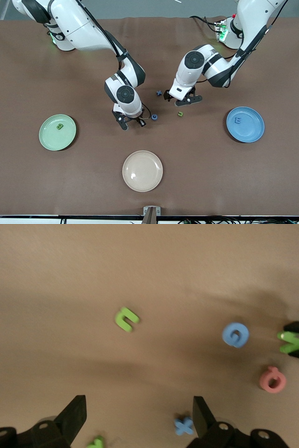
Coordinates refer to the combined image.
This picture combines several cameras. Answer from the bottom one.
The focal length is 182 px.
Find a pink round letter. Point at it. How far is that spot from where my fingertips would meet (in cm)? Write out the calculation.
Where the fingertips would meet: at (139, 406), depth ≈ 16.4 cm
Pink round letter: at (272, 379), depth ≈ 25.5 cm
Ahead = object depth - fingertip depth = 25.5 - 16.4 = 9.1 cm
Right of the fingertips ≈ 18.2 cm
Down from the fingertips ≈ -0.3 cm
Distance = √(ahead² + right² + down²) = √(9.1² + 18.2² + (-0.3)²) = 20.4 cm
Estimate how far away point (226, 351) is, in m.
0.243
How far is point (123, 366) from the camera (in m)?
0.240
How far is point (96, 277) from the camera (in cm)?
21.5
